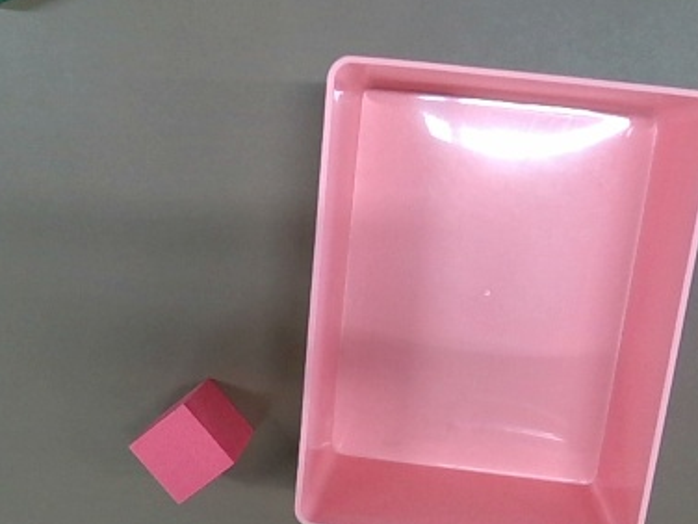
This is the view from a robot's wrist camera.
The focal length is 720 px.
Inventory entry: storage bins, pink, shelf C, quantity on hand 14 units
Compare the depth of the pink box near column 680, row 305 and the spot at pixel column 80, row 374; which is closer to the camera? pink box near column 680, row 305
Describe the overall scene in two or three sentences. An empty pink tray with rounded corners sits on a plain grey surface, with bright light reflecting off its glossy base. A darker pink cube lies outside it to the lower left, and a bit of something green is just visible in the top left corner.
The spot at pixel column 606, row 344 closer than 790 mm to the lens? Yep.
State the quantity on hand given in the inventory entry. The quantity on hand is 14 units.
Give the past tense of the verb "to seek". Sought
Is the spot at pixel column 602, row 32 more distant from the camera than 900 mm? Nope.
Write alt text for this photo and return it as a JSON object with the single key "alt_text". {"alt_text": "Overhead view of an empty pink bin and a deep pink cube on a grey surface"}
